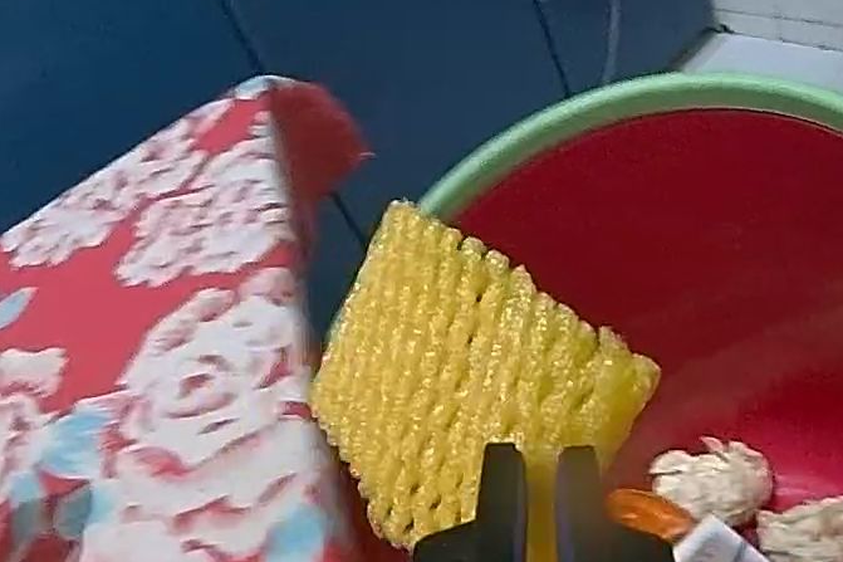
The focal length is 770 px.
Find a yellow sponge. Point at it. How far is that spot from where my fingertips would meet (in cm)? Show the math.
Where the fingertips would meet: pixel (542, 482), depth: about 12.9 cm
Yellow sponge: pixel (447, 352), depth: about 14.3 cm
Ahead = object depth - fingertip depth = 14.3 - 12.9 = 1.4 cm
Right of the fingertips: about -1.8 cm
Down from the fingertips: about -2.1 cm
Distance = sqrt(ahead^2 + right^2 + down^2) = sqrt(1.4^2 + (-1.8)^2 + (-2.1)^2) = 3.1 cm
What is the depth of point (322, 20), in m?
0.790
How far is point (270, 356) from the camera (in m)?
0.249
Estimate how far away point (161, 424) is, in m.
0.241
